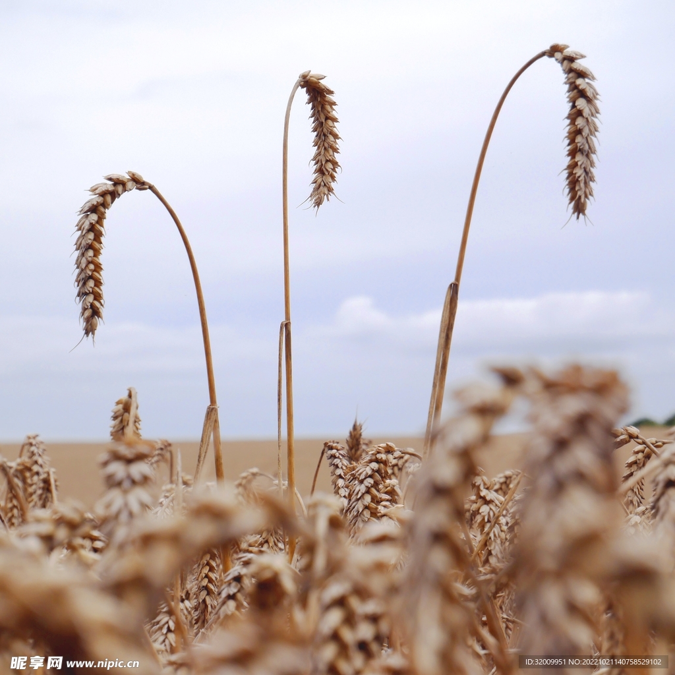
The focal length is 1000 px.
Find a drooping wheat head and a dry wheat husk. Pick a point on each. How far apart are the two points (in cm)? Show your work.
Drooping wheat head: at (579, 127), depth ≈ 56.7 cm
Dry wheat husk: at (569, 509), depth ≈ 30.3 cm
Offset in the image plane ≈ 18.4 cm
Depth offset = 56.7 - 30.3 = 26.4 cm
Total distance = √(offset in the image plane² + depth offset²) = √(18.4² + 26.4²) = 32.2 cm
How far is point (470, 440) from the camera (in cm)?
31.2
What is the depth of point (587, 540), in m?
0.300
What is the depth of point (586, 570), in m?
0.301
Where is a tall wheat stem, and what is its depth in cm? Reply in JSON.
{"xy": [288, 321], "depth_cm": 61.7}
